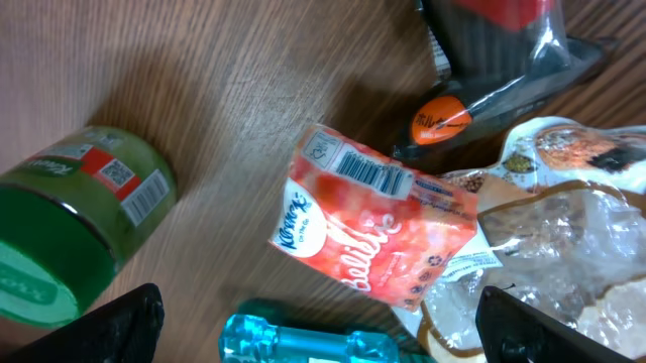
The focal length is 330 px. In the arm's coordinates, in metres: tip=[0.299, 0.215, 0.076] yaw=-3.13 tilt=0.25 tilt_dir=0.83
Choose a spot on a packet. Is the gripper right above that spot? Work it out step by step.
Packet: at (375, 226)
Where the gripper would land: (334, 227)
Offset right in the image ≈ 0.014 m
Offset up in the image ≈ 0.002 m
Image right, in the arm's axes = (cos(yaw), sin(yaw)) = (cos(-3.13), sin(-3.13)) = (-1.000, -0.012)
Image up, in the arm's axes = (-sin(yaw), cos(yaw)) = (0.012, -1.000)
Move = offset right × image right + offset up × image up = 0.014 × (-1.000, -0.012) + 0.002 × (0.012, -1.000) = (-0.014, -0.002) m
Target = tip + move = (0.299, 0.215) + (-0.014, -0.002) = (0.285, 0.213) m
Length of the move = √((-0.014)² + (-0.002)²) = 0.014 m
Lined up (within 0.02 m)? 0.014 < 0.02, so yes
